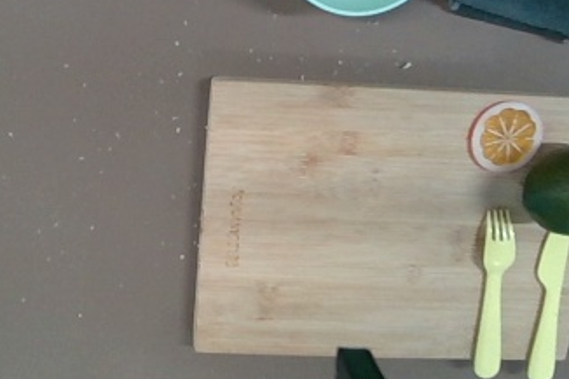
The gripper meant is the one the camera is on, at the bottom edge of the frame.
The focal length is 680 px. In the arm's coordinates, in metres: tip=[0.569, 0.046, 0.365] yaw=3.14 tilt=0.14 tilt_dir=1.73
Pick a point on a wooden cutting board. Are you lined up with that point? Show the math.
Wooden cutting board: pixel (348, 198)
Spot straight below the gripper: (156, 75)
Offset right in the picture: about 0.150 m
Offset up in the picture: about -0.100 m
Picture right, in the arm's axes = (cos(yaw), sin(yaw)) = (cos(3.14), sin(3.14)) = (-1.000, 0.002)
Picture up, in the arm's axes = (-sin(yaw), cos(yaw)) = (-0.002, -1.000)
Move = offset right * picture right + offset up * picture up = 0.150 * (-1.000, 0.002) + (-0.100) * (-0.002, -1.000) = (-0.150, 0.100) m
Target = tip + move = (0.569, 0.046) + (-0.150, 0.100) = (0.419, 0.146) m
Length of the move = sqrt((-0.150)^2 + 0.100^2) = 0.180 m
Lined up (within 0.02 m)? 0.180 >= 0.02, so no
